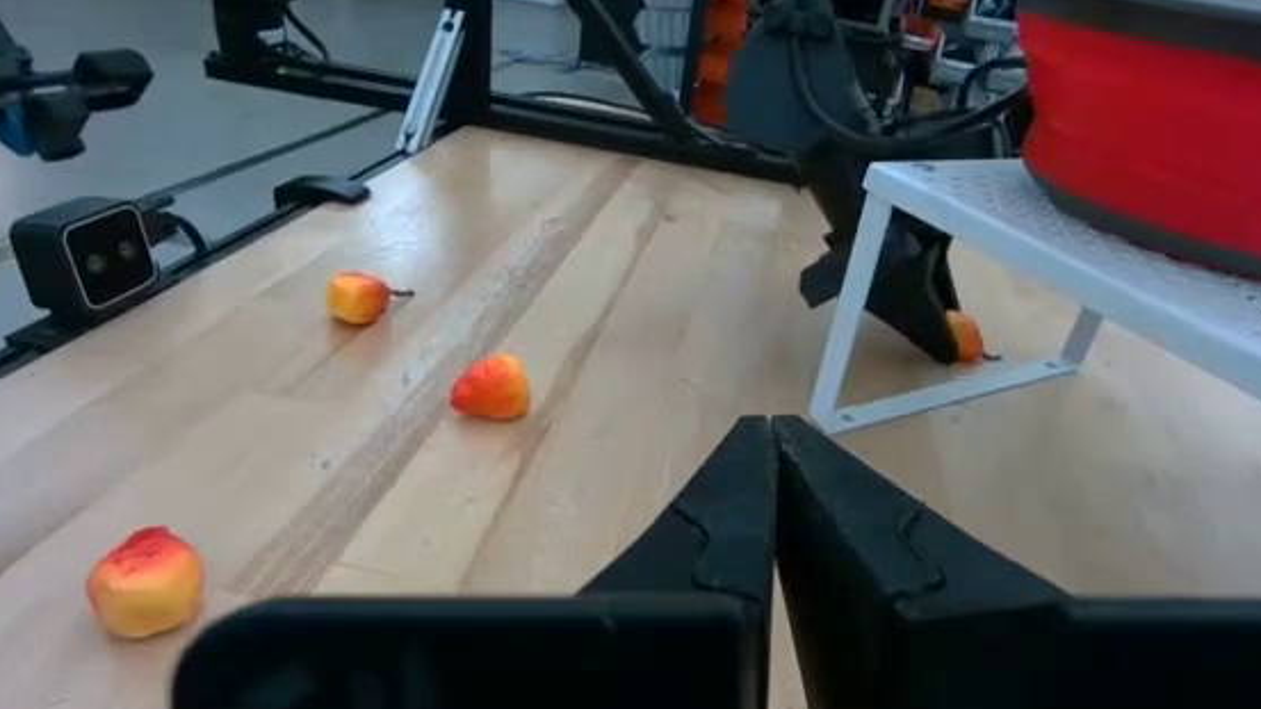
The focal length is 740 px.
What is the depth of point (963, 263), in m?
0.61
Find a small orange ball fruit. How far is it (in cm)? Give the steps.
Location: (147, 580)
Opposite edges: (115, 547), (180, 626)
Size in the image = sqrt((180 - 115)^2 + (626 - 547)^2) = 102 px
True size ≈ 3.1 cm
Distance from the camera = focal length * true size / size in the image = 740 * 3.1 / 102 = 22.5 cm
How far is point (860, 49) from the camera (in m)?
0.41
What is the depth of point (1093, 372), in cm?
47.1
